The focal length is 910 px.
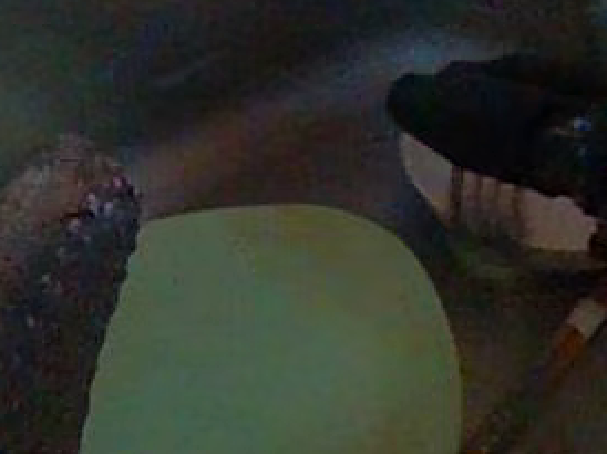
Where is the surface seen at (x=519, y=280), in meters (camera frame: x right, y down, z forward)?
(0.107, 0.026, 0.448)

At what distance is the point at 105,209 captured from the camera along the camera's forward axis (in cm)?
9.3

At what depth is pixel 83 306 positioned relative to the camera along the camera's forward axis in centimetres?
8.7

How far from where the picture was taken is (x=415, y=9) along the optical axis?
0.544 m

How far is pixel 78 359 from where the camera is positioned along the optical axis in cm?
8.7

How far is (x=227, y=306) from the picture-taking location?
1.420 ft

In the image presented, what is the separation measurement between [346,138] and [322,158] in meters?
0.021

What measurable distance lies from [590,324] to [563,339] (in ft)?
0.053

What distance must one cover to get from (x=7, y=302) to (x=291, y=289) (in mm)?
369

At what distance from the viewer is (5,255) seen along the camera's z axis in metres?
0.077

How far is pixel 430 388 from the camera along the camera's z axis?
15.79 inches

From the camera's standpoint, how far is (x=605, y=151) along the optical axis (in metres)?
0.232

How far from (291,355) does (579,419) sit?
0.128 meters

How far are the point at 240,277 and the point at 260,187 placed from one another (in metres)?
0.068

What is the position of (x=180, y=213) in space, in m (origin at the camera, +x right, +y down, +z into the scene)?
(-0.064, -0.007, 0.476)

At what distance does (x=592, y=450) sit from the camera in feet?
1.264

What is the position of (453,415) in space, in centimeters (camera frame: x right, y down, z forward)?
(6.4, 8.0, 39.3)

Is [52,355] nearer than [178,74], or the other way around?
[52,355]

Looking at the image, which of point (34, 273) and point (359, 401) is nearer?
point (34, 273)

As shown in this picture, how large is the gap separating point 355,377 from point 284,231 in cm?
9.4
